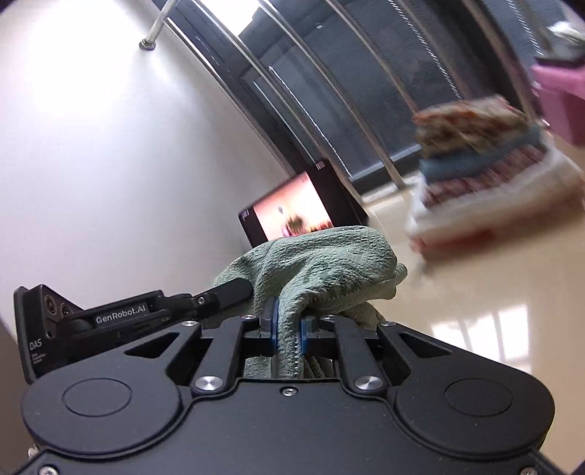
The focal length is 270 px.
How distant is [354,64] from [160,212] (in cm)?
58.9

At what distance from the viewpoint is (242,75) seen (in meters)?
0.733

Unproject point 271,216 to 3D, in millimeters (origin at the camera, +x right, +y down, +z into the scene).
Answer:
(-41, -54, 687)

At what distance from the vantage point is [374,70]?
53.5cm

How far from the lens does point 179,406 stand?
4.6 centimetres

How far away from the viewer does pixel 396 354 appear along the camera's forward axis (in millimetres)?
69

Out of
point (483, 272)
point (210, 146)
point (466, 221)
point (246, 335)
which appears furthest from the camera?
point (210, 146)

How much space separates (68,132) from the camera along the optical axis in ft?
1.498

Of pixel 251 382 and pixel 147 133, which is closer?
pixel 251 382

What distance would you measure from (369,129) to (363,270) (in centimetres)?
56.6

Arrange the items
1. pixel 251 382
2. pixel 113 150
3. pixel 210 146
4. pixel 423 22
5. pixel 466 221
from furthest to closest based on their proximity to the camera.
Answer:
pixel 210 146 > pixel 113 150 > pixel 423 22 > pixel 466 221 > pixel 251 382

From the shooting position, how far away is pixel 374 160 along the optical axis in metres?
0.695

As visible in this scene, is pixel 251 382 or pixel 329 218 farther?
pixel 329 218

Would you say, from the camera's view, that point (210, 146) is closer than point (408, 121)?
No

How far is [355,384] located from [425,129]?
0.396m

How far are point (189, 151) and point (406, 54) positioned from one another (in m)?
0.623

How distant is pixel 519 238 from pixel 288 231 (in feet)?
1.668

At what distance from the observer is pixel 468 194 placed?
0.303m

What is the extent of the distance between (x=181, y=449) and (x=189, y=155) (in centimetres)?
75.7

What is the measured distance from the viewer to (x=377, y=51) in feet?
1.566

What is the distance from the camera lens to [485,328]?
0.212 metres

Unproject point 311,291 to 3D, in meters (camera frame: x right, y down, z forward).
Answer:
(0.011, 0.025, 0.124)

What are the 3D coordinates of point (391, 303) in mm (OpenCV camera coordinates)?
(142, 90, 352)
